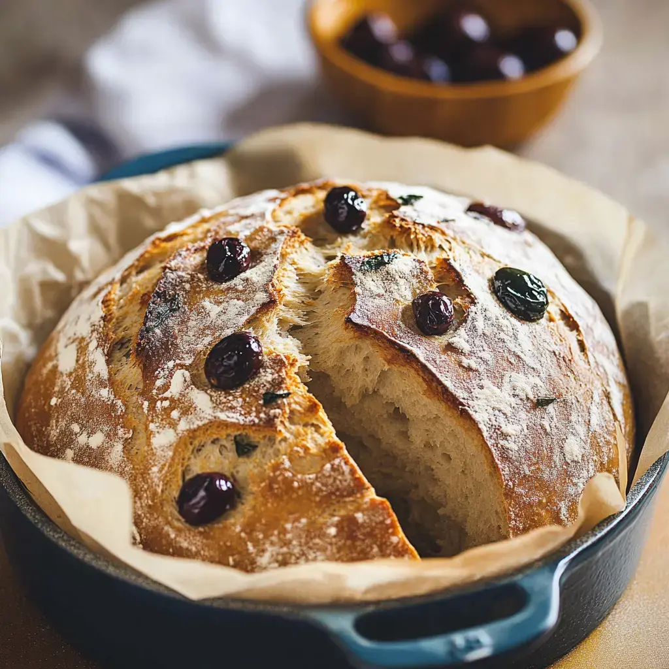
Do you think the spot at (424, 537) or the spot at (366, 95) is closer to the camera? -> spot at (424, 537)
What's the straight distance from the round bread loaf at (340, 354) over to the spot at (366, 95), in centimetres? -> 28.5
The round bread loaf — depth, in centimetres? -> 49.8
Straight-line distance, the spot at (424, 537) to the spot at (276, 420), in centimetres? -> 7.7
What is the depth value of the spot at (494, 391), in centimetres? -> 49.0
